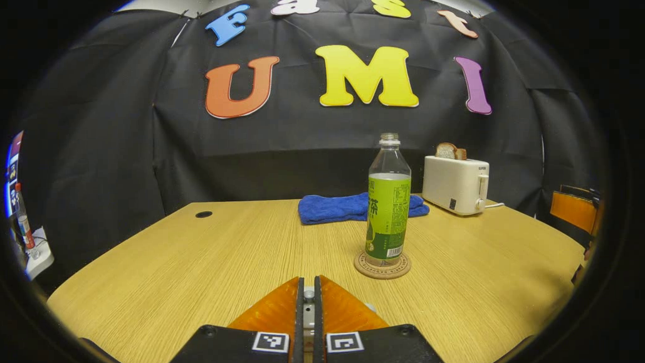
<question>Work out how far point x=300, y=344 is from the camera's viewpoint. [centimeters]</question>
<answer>5.7 centimeters.</answer>
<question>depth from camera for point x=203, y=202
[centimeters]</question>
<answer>63.6 centimeters.</answer>
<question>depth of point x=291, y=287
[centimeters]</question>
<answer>11.9 centimeters.</answer>
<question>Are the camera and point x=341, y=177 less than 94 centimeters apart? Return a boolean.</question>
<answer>True</answer>
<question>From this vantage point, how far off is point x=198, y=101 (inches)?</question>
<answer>25.1 inches.</answer>
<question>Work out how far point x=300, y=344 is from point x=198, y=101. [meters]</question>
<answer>0.890 meters.</answer>
